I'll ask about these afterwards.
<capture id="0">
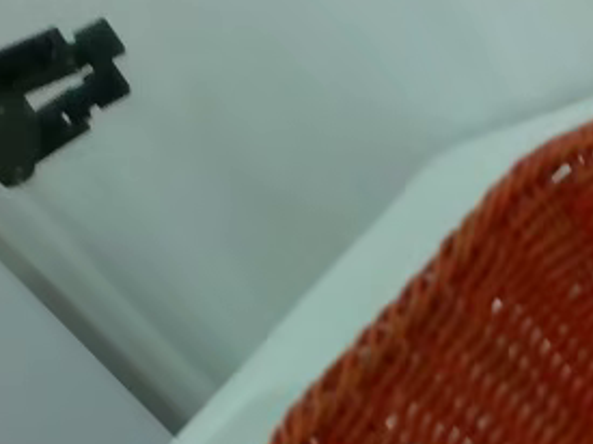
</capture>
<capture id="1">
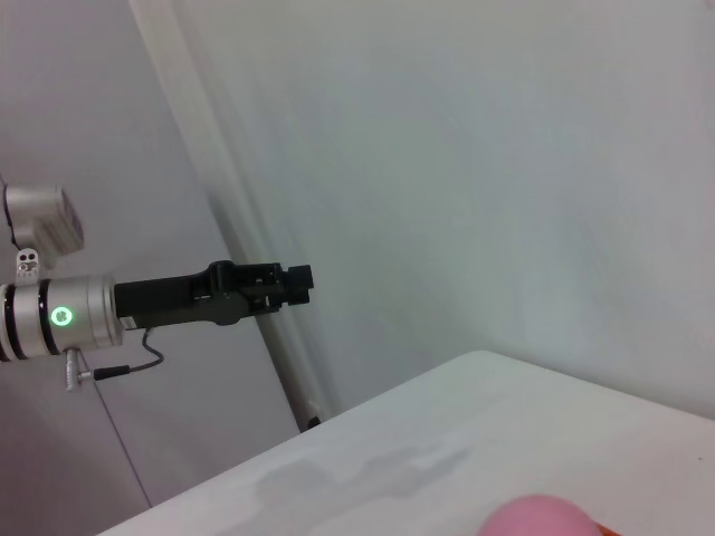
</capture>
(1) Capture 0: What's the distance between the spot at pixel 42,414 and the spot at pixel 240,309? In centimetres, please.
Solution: 45 centimeters.
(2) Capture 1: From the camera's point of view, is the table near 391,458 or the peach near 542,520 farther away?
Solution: The table.
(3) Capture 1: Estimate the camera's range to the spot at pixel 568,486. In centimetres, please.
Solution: 52 centimeters.
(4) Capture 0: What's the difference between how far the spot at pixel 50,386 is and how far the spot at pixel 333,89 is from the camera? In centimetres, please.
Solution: 76 centimeters.
